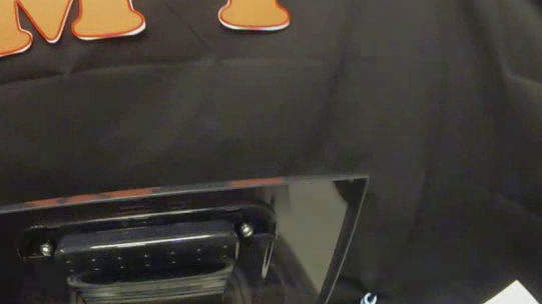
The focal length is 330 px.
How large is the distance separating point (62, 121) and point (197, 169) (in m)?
0.36

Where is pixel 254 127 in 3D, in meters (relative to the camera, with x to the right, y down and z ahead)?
(-0.037, -0.068, 0.801)

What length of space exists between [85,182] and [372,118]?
789mm

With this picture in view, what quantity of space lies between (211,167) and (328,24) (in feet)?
1.68

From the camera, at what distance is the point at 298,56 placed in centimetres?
77.0

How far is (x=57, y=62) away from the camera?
600mm

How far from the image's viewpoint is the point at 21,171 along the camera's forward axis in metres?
0.66

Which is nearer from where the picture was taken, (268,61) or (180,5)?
(180,5)

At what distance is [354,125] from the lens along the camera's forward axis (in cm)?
88.2

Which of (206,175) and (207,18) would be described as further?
(206,175)

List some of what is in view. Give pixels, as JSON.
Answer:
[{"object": "washing machine lid", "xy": [152, 217]}]

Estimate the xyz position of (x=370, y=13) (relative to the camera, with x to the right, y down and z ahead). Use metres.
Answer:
(0.298, -0.421, 0.787)

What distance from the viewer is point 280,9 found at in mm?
718

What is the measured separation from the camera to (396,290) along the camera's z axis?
1134mm

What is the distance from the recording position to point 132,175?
0.75 metres

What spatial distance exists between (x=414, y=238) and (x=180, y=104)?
35.97 inches

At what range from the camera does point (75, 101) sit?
2.118 feet

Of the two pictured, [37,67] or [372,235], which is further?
[372,235]
